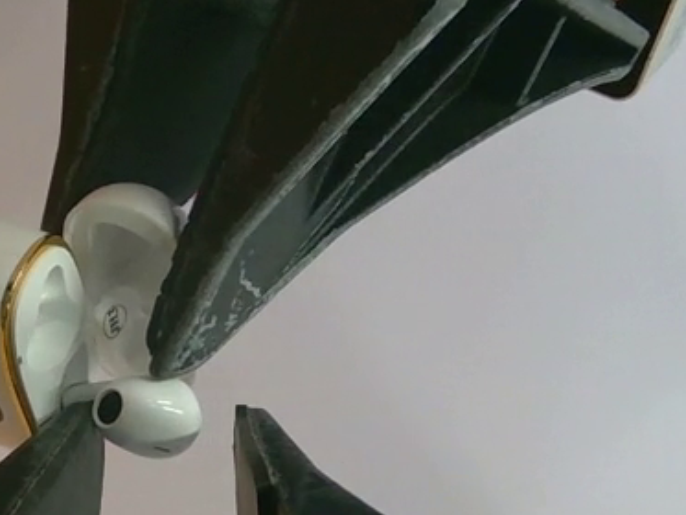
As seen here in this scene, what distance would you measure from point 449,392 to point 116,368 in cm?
43.9

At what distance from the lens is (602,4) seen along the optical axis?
143 millimetres

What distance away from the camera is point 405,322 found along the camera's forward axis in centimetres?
54.9

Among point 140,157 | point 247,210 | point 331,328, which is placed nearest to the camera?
point 247,210

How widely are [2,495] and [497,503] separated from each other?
0.509m

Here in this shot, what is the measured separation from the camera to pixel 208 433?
1.805 feet

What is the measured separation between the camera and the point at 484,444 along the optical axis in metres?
0.553

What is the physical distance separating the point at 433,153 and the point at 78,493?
0.088 m

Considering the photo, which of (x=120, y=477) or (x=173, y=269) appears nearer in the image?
(x=173, y=269)

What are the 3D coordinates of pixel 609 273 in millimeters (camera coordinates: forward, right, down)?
(549, 169, 12)

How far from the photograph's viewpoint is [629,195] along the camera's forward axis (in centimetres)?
54.7

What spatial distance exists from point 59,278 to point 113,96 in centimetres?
3.1

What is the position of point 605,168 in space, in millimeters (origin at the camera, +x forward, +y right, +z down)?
(546, 163, -55)

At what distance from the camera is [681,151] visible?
546 mm

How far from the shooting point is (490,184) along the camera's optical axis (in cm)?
54.4

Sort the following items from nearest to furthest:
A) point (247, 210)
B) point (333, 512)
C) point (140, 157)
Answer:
1. point (333, 512)
2. point (247, 210)
3. point (140, 157)

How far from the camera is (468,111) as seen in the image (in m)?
0.155

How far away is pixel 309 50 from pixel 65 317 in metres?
0.057

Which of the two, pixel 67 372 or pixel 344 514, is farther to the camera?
pixel 67 372

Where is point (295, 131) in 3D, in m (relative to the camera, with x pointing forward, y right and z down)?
(0.110, -0.007, -0.017)

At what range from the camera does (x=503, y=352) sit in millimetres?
550

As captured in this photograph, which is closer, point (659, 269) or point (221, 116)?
point (221, 116)

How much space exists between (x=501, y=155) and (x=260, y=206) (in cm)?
44.6
